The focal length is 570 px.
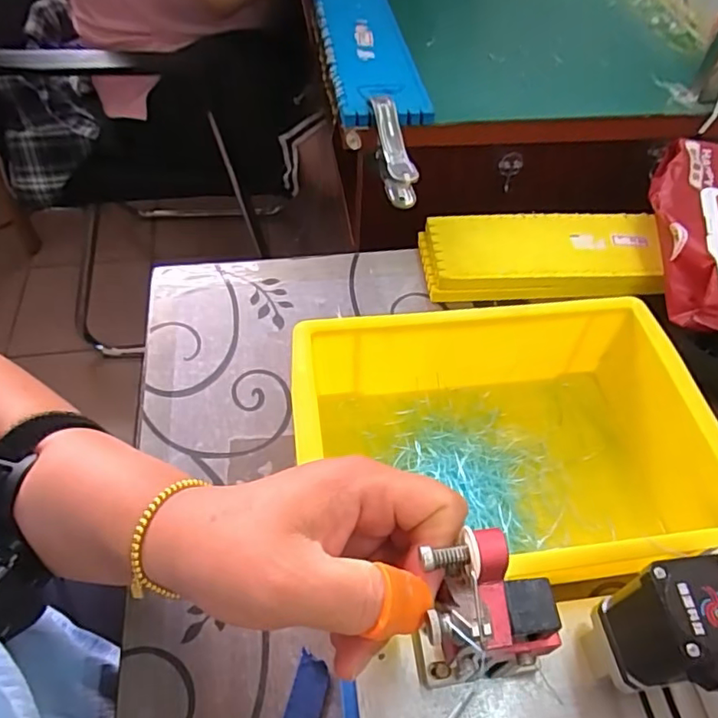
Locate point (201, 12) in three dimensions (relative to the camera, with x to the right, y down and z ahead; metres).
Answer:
(-0.239, -0.525, 0.917)

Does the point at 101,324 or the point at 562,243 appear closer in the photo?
the point at 562,243

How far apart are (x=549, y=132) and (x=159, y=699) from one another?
1.866 ft

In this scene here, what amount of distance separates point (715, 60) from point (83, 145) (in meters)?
0.961

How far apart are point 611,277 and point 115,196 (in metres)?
0.986

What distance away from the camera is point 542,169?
23.96 inches

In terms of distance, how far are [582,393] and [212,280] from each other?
323mm

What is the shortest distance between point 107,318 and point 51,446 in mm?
1296

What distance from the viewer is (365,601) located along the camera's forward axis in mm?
180

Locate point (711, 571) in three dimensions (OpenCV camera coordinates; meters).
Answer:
(0.152, 0.092, 0.233)

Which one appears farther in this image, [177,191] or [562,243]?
[177,191]

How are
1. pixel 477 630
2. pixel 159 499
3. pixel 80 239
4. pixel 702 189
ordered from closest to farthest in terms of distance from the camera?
pixel 477 630, pixel 159 499, pixel 702 189, pixel 80 239

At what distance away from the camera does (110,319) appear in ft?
4.792

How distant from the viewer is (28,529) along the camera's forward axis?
0.266 meters

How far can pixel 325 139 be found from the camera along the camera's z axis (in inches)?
37.64

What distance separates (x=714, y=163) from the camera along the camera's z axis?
19.64 inches

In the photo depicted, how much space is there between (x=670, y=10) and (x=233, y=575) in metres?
0.893

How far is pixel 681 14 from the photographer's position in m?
0.746

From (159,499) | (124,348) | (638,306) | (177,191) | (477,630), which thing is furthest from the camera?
(124,348)

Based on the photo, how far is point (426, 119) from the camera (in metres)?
0.525

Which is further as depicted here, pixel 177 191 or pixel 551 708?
pixel 177 191

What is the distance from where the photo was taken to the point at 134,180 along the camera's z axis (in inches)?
44.05

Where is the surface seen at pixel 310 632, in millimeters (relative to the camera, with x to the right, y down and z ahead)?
(-28, 158, 315)
